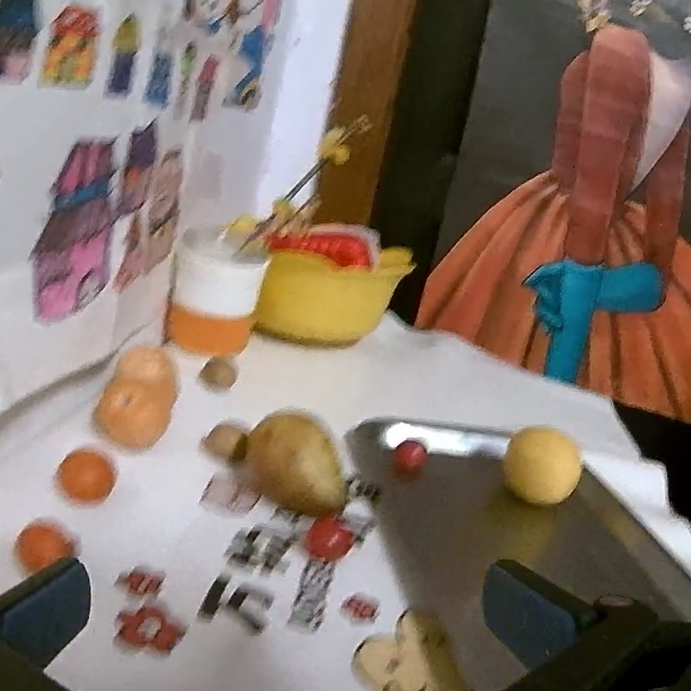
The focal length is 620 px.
How far should the jaws open to grab the orange-and-white cup? (Unit: inches)
3.0 inches
Guess how far the yellow bowl is from the lens. (Unit: inches)
23.5 inches
